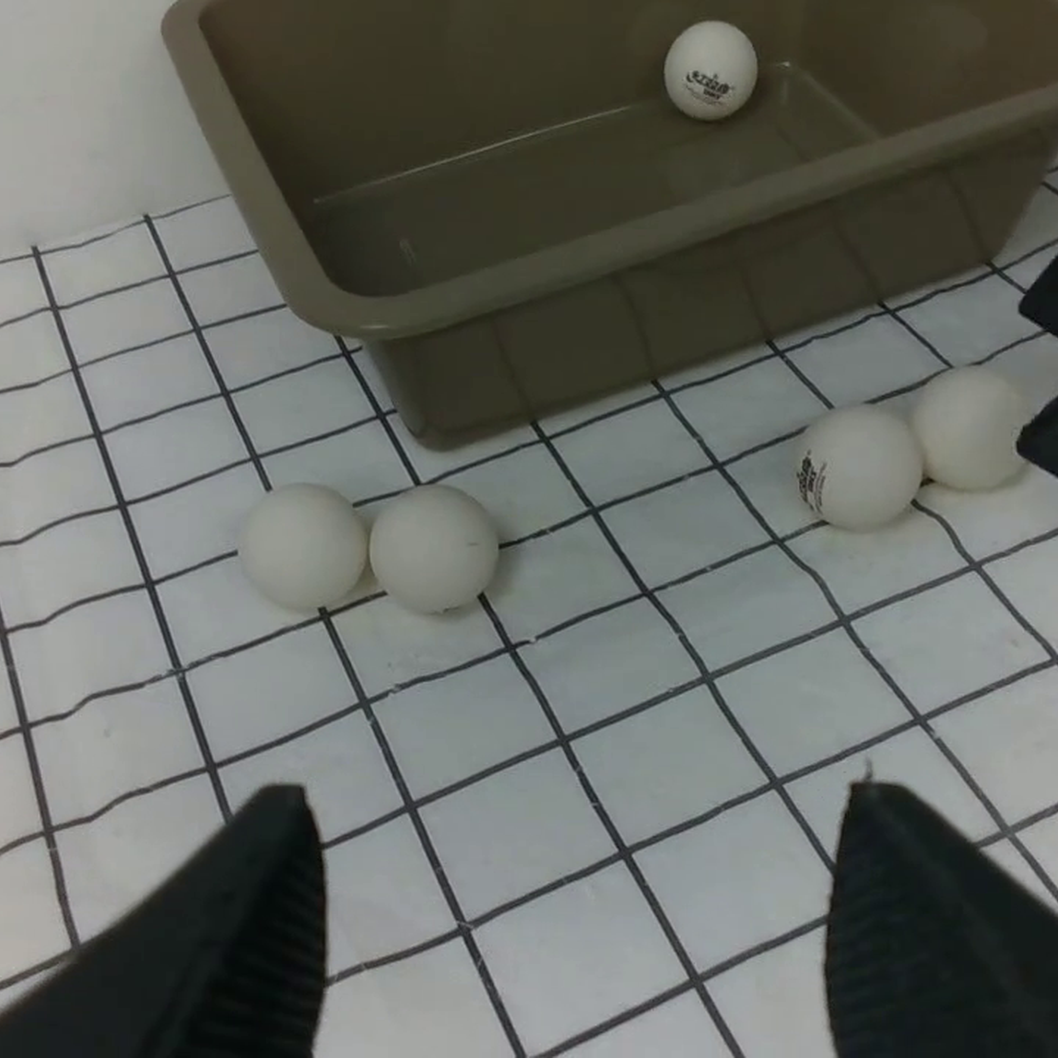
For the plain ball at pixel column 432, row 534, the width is 1.6 inches.
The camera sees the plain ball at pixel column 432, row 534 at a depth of 16.0 inches.
